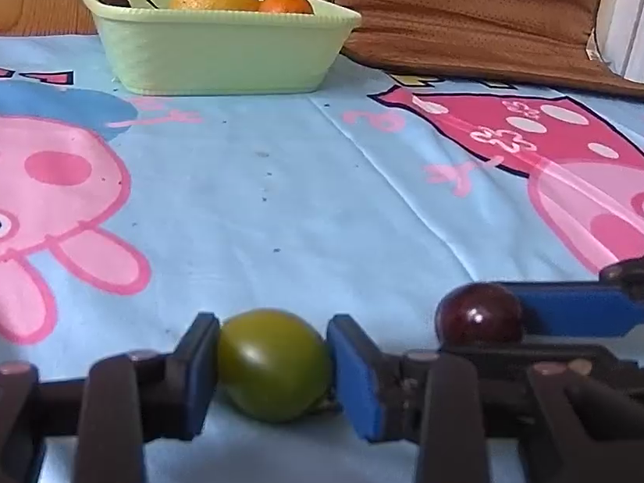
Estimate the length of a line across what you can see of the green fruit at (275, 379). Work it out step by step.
Real span: about 3.0 cm
Edges: (275, 309), (275, 424)
Apparent span = 424 - 309 = 115 px
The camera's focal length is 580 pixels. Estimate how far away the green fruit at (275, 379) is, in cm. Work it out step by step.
Distance = focal length * real span / apparent span = 580 * 3.0 / 115 = 15.1 cm
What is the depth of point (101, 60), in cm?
40.4
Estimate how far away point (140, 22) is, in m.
0.31
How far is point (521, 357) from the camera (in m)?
0.14
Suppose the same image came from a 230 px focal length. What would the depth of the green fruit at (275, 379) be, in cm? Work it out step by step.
Distance = focal length * real span / apparent span = 230 * 3.0 / 115 = 6.0 cm
